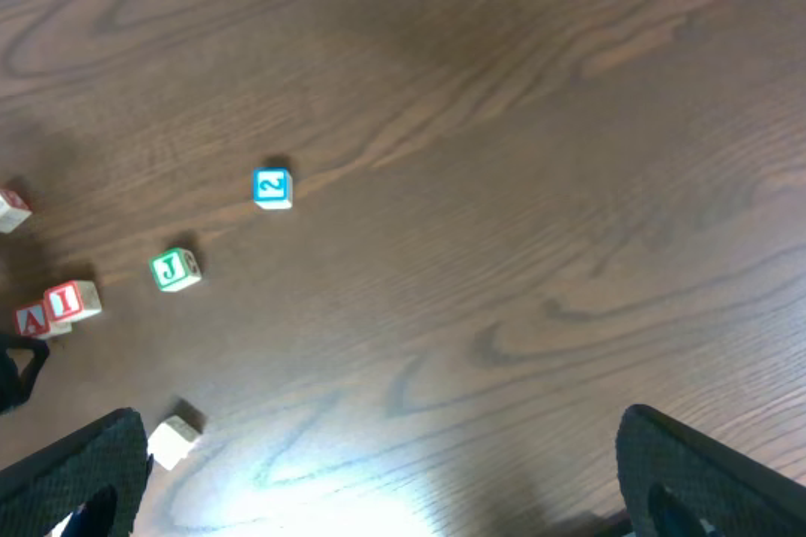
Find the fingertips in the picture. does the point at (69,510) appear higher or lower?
lower

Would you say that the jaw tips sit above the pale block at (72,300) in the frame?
no

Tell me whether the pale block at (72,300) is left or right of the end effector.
left

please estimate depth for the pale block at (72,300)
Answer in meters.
approx. 0.427 m

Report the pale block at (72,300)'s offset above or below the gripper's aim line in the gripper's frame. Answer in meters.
0.134 m down

